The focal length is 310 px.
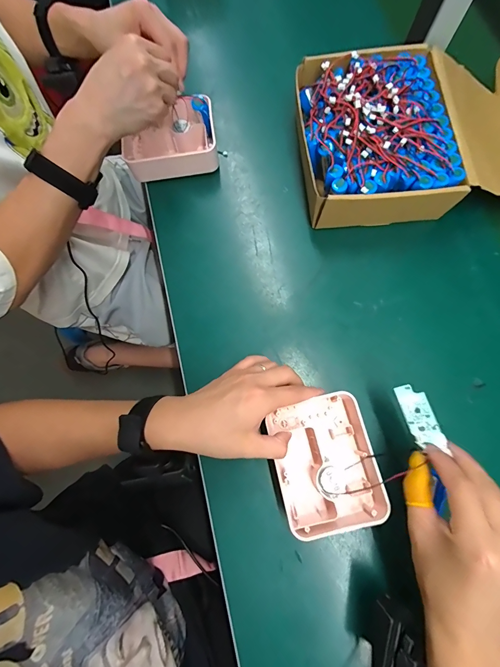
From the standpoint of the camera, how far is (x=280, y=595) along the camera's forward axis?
33.0cm

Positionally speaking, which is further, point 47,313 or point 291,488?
point 47,313

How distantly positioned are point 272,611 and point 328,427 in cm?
19.7

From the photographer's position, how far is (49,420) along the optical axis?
31.6cm

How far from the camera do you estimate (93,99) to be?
0.35 meters

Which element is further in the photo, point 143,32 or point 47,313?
point 47,313

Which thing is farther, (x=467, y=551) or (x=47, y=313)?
(x=47, y=313)

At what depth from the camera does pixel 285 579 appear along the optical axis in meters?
0.33

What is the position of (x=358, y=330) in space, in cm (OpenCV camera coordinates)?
(13.7, -0.4, 39.7)

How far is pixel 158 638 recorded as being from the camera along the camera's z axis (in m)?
0.29

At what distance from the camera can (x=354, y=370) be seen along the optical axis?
38.8 centimetres

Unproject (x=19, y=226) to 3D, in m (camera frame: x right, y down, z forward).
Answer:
(-0.252, -0.117, 0.343)

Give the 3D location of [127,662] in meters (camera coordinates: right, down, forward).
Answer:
(-0.104, 0.279, 0.267)

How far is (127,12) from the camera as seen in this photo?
14.74 inches

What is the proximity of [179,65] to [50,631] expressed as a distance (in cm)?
60.1

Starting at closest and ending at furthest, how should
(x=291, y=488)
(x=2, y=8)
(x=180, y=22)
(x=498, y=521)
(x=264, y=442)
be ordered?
(x=498, y=521)
(x=264, y=442)
(x=291, y=488)
(x=2, y=8)
(x=180, y=22)

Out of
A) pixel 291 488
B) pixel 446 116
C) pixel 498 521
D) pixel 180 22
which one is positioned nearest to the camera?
pixel 498 521

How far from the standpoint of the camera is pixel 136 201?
26.26 inches

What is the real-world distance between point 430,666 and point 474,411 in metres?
0.24

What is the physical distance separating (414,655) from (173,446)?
0.26 m

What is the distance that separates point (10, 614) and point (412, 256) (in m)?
0.51

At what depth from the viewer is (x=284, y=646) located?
0.32 metres

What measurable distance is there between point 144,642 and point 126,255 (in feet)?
1.75
